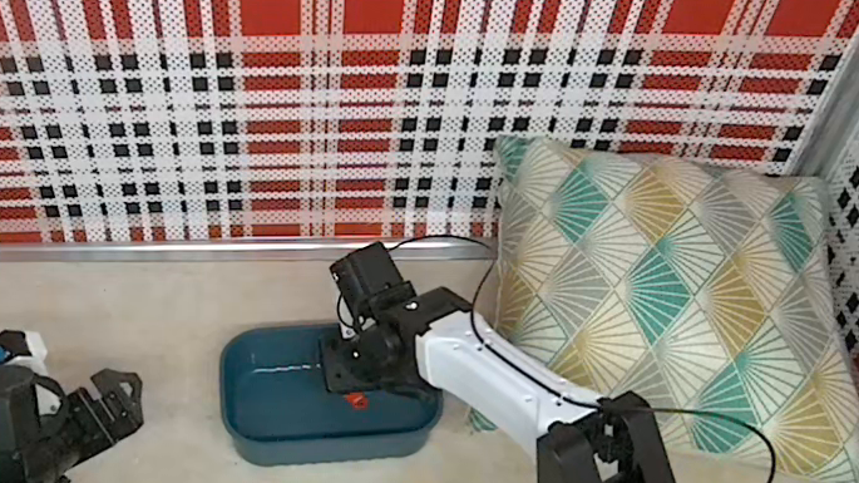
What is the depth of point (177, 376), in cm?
111.4
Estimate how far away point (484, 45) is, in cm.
106.3
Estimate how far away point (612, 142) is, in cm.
117.4
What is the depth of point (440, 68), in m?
1.085
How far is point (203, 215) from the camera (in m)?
1.278
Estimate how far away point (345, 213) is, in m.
1.279
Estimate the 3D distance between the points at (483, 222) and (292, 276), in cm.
28.0
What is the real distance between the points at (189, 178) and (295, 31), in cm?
26.9
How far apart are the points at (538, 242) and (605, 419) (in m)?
0.401
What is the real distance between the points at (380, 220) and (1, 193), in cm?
51.6
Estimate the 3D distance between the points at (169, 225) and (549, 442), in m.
0.747
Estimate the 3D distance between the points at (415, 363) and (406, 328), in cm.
3.3
